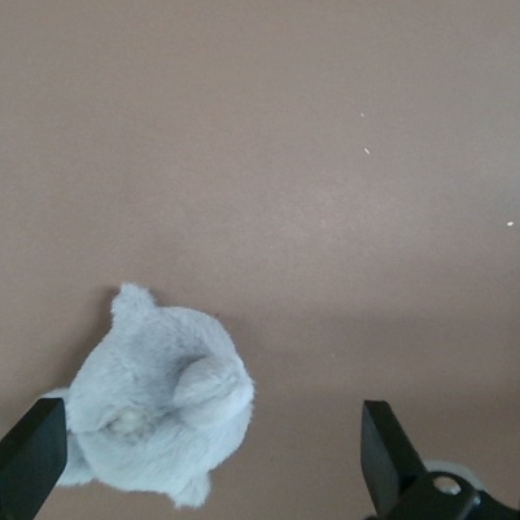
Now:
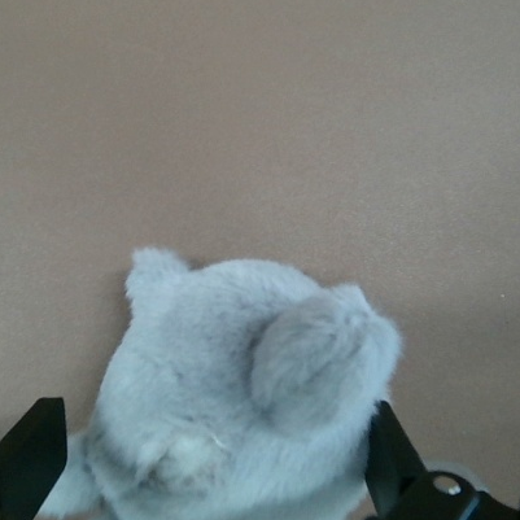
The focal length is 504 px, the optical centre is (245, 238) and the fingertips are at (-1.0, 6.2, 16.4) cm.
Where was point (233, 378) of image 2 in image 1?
[165, 388]
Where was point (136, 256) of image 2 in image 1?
[123, 287]
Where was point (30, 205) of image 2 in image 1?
[45, 220]
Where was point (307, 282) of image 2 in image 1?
[223, 335]
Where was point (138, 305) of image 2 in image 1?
[117, 322]
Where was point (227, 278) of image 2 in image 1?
[176, 323]
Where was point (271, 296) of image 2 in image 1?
[198, 343]
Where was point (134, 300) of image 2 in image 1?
[115, 316]
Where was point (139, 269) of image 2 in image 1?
[123, 297]
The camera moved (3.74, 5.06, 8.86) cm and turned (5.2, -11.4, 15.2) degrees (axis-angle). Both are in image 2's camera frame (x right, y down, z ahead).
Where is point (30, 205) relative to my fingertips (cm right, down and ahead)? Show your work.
In image 1: (45, 220)
Lens distortion: small
With the camera's turn undone = (45, 220) rotated by (-5.2, 11.4, -15.2) degrees = (160, 303)
Shift in x = 160 - 30 = 130 px
Pixels from centre = 160 - 245 = -85 px
Depth = (focal length * move right - pixels from centre * move ahead) / shift = (504 * 3.74 - (-85) * 8.86) / 130 = (1884.96 - (-753.1)) / 130 = 2638.06 / 130 = 20.3 cm
Right of the camera = (x - centre x) * depth / focal length = (30 - 245) * 20.3 / 504 = -8.7 cm
Down from the camera = (y - centre y) * depth / focal length = (205 - 238) * 20.3 / 504 = -1.3 cm
From the fingertips = (right, down, depth) - fingertips = (-8.7, -1.3, 20.3) - (-1.0, 6.2, 16.4) = (-7.7, -7.5, 3.9) cm
Between the fingers? no
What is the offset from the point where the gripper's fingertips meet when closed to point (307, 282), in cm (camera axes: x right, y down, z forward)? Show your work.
In image 1: (223, 335)
Lens distortion: small
With the camera's turn undone = (223, 335) rotated by (-5.2, 11.4, -15.2) degrees = (357, 374)
Shift in y = 374 - 282 = 92 px
Pixels from centre = 374 - 238 = 136 px
Depth = (focal length * move down - pixels from centre * move ahead) / shift = (504 * 5.06 - 136 * 8.86) / 92 = (2550.24 - 1204.96) / 92 = 1345.28 / 92 = 14.6 cm
Right of the camera = (x - centre x) * depth / focal length = (307 - 245) * 14.6 / 504 = 1.8 cm
Down from the camera = (y - centre y) * depth / focal length = (282 - 238) * 14.6 / 504 = 1.3 cm
From the fingertips = (right, down, depth) - fingertips = (1.8, 1.3, 14.6) - (-1.0, 6.2, 16.4) = (2.8, -4.9, -1.8) cm
Between the fingers? no
